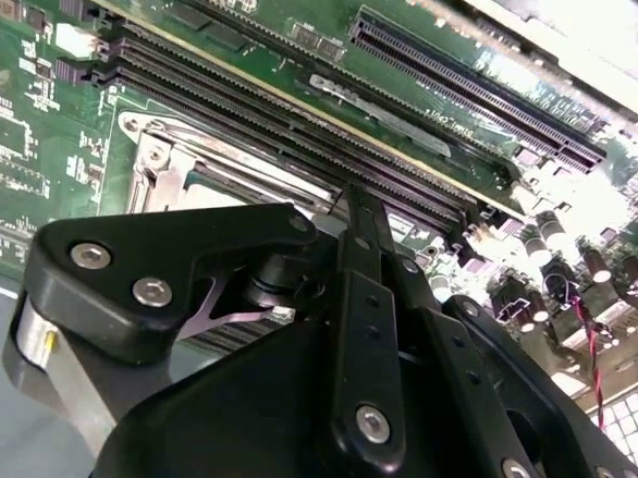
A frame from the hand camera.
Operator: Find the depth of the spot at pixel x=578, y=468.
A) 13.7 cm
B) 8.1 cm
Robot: B
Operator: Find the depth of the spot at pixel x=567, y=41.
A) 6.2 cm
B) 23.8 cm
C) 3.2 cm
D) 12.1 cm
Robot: A
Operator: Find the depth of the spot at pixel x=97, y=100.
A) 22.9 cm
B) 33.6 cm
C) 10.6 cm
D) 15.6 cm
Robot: D
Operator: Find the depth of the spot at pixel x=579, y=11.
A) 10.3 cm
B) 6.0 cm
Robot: B
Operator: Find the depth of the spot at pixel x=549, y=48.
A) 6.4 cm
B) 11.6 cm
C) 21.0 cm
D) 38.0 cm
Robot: A
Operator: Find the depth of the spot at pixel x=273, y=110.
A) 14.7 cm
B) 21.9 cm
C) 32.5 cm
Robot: A
